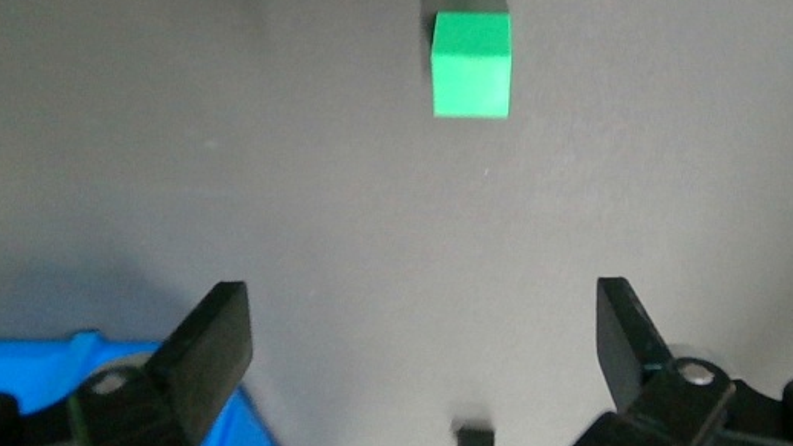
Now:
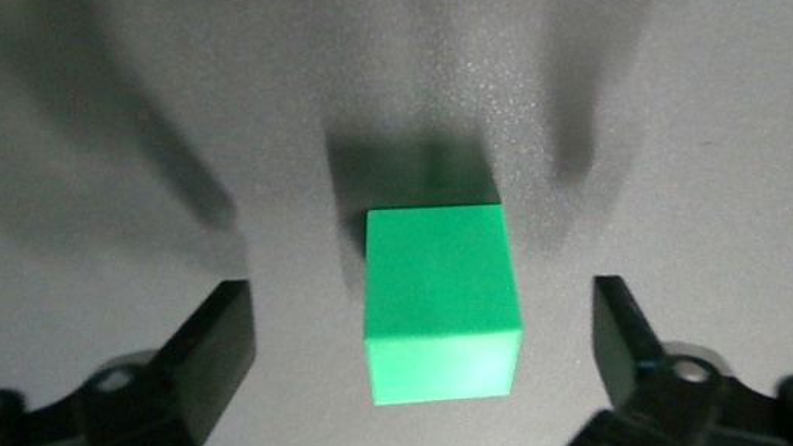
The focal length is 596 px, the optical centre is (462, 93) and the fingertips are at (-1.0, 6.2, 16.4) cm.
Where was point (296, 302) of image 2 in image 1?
[393, 71]
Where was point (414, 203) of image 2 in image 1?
[461, 7]
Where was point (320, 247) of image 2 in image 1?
[409, 37]
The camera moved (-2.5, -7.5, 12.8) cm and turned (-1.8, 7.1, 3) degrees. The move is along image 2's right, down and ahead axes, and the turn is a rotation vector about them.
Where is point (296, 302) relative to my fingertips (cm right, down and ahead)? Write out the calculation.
Same point in image 1: (393, 71)
Lens distortion: small
Without the rotation = (393, 71) rotated by (1.8, -7.1, -3) degrees = (315, 57)
Disparity in y = 57 - 302 = -245 px
Pixels from centre = 57 - 93 = -36 px
Depth = (focal length × move down - pixels from centre × move ahead) / disparity = (596 × (-7.5) - (-36) × 12.8) / (-245) = (-4470 - (-460.8)) / (-245) = -4009.2 / (-245) = 16.4 cm
Right of the camera = (x - centre x) × depth / focal length = (296 - 462) × 16.4 / 596 = -4.6 cm
Down from the camera = (y - centre y) × depth / focal length = (302 - 93) × 16.4 / 596 = 5.8 cm
Offset = (right, down, depth) - fingertips = (-4.6, 5.8, 16.4) - (-1.0, 6.2, 16.4) = (-3.6, -0.4, 0.0) cm
Would the fingertips close on that exact spot? maybe
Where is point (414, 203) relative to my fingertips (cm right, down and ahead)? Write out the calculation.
Same point in image 1: (461, 7)
Lens distortion: small
Without the rotation = (461, 7) rotated by (1.8, -7.1, -3) degrees = (382, -11)
Disparity in y = -11 - 203 = -214 px
Pixels from centre = -11 - 93 = -104 px
Depth = (focal length × move down - pixels from centre × move ahead) / disparity = (596 × (-7.5) - (-104) × 12.8) / (-214) = (-4470 - (-1331.2)) / (-214) = -3138.8 / (-214) = 14.7 cm
Right of the camera = (x - centre x) × depth / focal length = (414 - 462) × 14.7 / 596 = -1.2 cm
Down from the camera = (y - centre y) × depth / focal length = (203 - 93) × 14.7 / 596 = 2.7 cm
Offset = (right, down, depth) - fingertips = (-1.2, 2.7, 14.7) - (-1.0, 6.2, 16.4) = (-0.2, -3.5, -1.7) cm
Would the fingertips close on that exact spot? no
